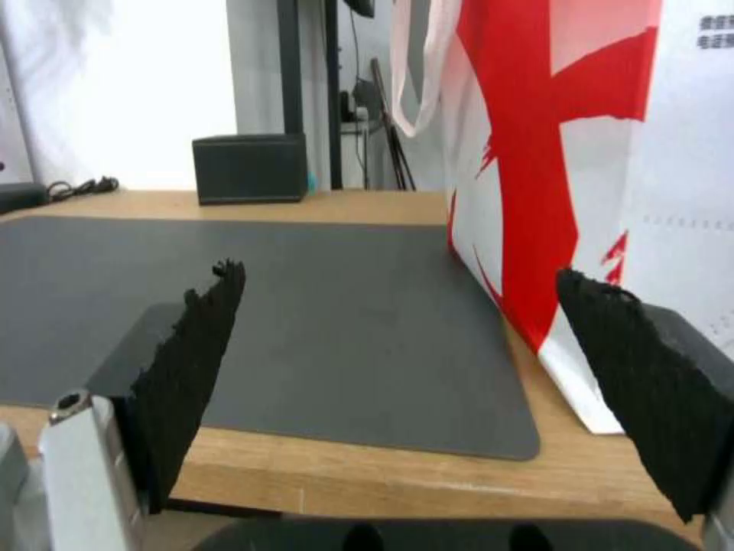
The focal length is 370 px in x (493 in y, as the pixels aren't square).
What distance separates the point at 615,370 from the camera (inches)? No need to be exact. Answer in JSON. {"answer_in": 4}
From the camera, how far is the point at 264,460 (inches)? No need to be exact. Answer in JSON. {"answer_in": 8}
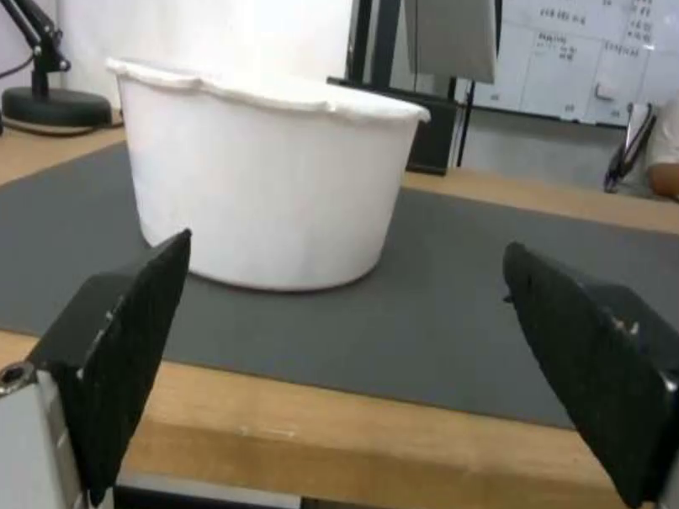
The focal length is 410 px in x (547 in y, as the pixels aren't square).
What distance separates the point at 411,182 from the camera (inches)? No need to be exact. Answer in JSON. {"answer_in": 25}
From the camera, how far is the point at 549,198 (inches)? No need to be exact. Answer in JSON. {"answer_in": 27}
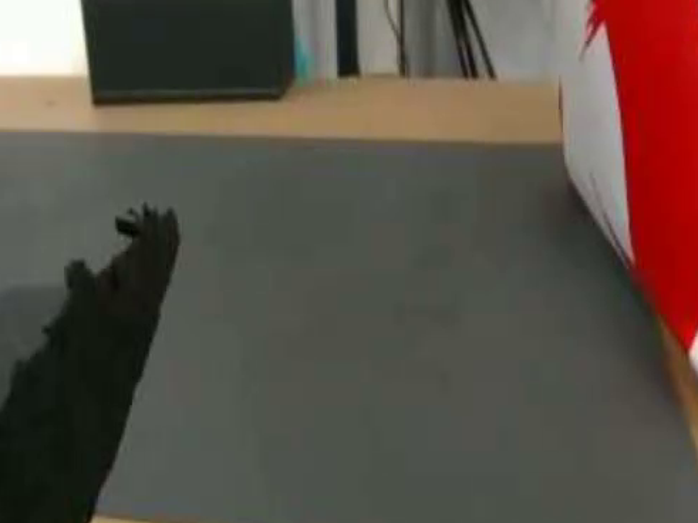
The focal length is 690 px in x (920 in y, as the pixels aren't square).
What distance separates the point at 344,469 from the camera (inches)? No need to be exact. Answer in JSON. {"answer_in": 10}
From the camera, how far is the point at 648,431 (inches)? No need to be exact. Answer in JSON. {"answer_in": 10}
